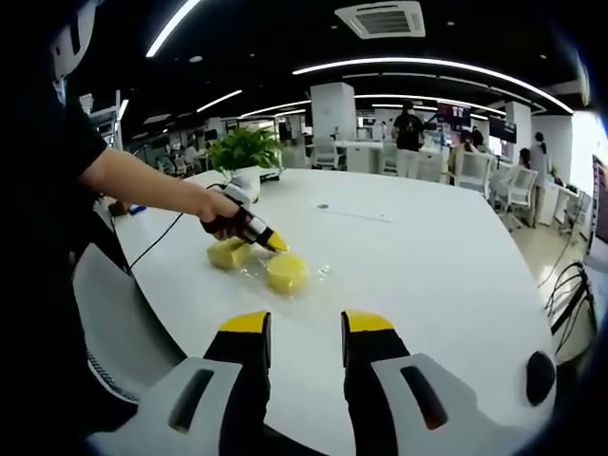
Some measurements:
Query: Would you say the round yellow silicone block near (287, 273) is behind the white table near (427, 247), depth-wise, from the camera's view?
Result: no
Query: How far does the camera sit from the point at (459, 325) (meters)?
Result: 0.221 m
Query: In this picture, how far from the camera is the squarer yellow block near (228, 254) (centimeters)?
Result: 40.8 cm
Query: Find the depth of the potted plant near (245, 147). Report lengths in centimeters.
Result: 83.1 cm
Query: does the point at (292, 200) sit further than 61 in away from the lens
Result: no
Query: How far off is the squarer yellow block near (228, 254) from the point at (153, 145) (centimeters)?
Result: 611.7 cm
